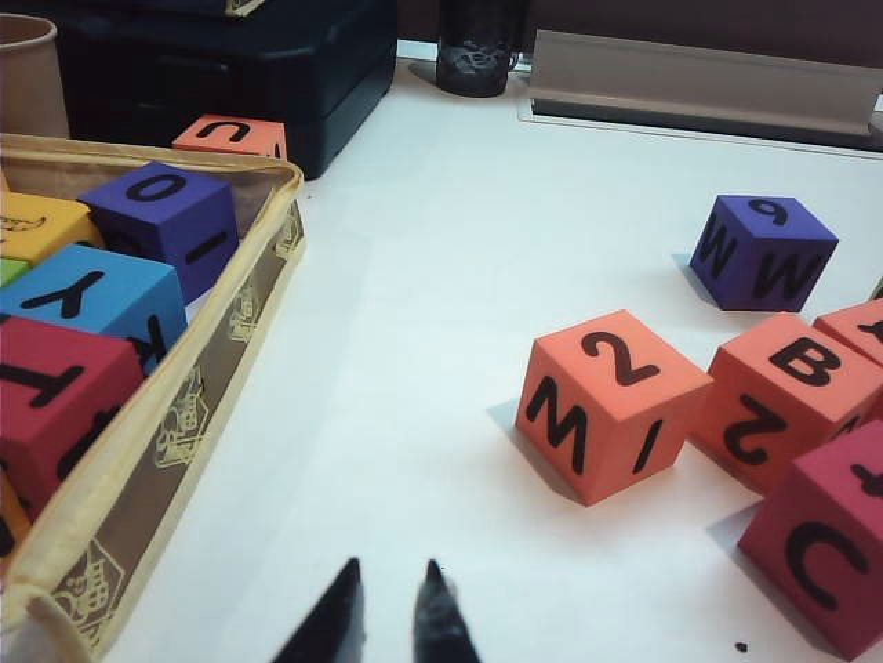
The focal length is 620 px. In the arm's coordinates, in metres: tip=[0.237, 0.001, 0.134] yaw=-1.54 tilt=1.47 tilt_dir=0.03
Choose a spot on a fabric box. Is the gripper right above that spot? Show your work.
Fabric box: at (207, 373)
Going straight down, the gripper lands: below the image
Offset right in the image ≈ -0.089 m
Offset up in the image ≈ 0.145 m
Image right, in the arm's axes = (cos(yaw), sin(yaw)) = (cos(-1.54), sin(-1.54)) = (0.031, -1.000)
Image up, in the arm's axes = (-sin(yaw), cos(yaw)) = (1.000, 0.031)
Move = offset right × image right + offset up × image up = -0.089 × (0.031, -1.000) + 0.145 × (1.000, 0.031) = (0.142, 0.093) m
New position = tip + move = (0.237, 0.001) + (0.142, 0.093) = (0.379, 0.094) m
Length of the move = √(0.142² + 0.093²) = 0.170 m
Lined up (within 0.02 m)? 0.170 ≥ 0.02, so no
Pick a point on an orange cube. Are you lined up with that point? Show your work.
Orange cube: at (607, 404)
Going straight down, the gripper lands: below the image
Offset right in the image ≈ 0.068 m
Offset up in the image ≈ 0.116 m
Image right, in the arm's axes = (cos(yaw), sin(yaw)) = (cos(-1.54), sin(-1.54)) = (0.031, -1.000)
Image up, in the arm's axes = (-sin(yaw), cos(yaw)) = (1.000, 0.031)
Move = offset right × image right + offset up × image up = 0.068 × (0.031, -1.000) + 0.116 × (1.000, 0.031) = (0.118, -0.064) m
New position = tip + move = (0.237, 0.001) + (0.118, -0.064) = (0.355, -0.063) m
Length of the move = √(0.118² + (-0.064)²) = 0.134 m
Lined up (within 0.02 m)? 0.134 ≥ 0.02, so no
